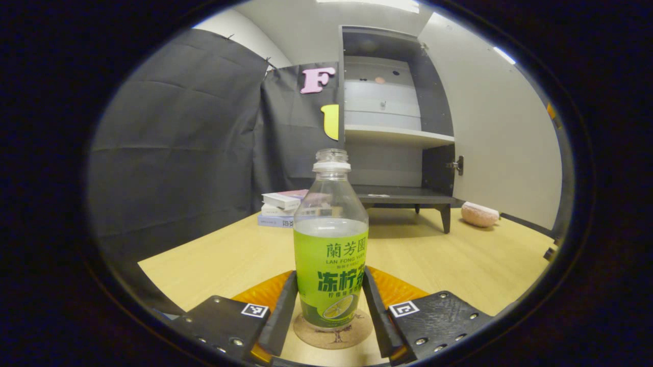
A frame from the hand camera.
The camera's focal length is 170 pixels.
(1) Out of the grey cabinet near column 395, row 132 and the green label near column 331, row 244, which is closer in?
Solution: The green label
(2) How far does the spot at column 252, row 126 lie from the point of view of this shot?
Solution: ~39.7 in
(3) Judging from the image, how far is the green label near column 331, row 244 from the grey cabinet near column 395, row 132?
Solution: ~15.7 in
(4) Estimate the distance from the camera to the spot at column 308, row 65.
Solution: ~42.1 in
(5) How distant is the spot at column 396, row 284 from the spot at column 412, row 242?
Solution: ~14.8 in
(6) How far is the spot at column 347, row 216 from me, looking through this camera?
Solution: ~4.2 in
